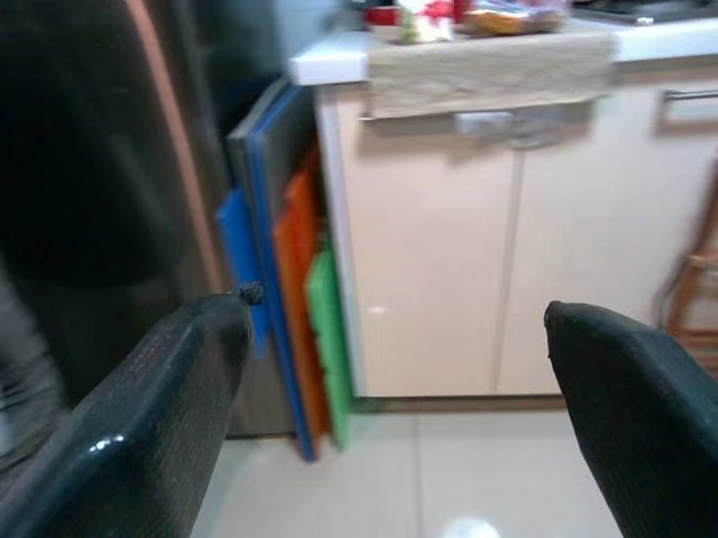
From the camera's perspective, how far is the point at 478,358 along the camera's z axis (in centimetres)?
99.5

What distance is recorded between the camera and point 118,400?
0.062 meters

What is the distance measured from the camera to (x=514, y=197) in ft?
2.534

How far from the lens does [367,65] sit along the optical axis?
62.8cm

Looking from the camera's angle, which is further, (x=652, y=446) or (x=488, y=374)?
(x=488, y=374)

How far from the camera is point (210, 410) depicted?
7.8 cm

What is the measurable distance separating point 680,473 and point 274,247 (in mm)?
671

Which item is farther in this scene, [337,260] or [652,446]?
[337,260]

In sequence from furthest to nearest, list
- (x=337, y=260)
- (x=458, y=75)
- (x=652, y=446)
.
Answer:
(x=337, y=260) → (x=458, y=75) → (x=652, y=446)

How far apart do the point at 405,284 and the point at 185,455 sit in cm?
81.5

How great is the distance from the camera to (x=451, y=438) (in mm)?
970

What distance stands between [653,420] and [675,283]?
924mm

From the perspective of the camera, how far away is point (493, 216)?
0.792 meters

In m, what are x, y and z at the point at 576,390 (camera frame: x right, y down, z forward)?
(0.041, 0.023, 0.088)

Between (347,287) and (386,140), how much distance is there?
0.972ft

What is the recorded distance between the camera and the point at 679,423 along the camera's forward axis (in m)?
0.061

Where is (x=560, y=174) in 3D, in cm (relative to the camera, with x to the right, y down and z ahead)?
(32.3, -16.0, 74.7)

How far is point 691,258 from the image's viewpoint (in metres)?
0.767

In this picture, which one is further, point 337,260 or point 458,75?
point 337,260

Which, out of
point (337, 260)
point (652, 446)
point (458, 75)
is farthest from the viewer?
point (337, 260)

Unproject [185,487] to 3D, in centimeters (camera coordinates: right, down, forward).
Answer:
(-2.7, 3.3, 6.9)

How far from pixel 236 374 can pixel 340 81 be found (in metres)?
0.620

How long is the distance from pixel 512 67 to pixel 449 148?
0.144m
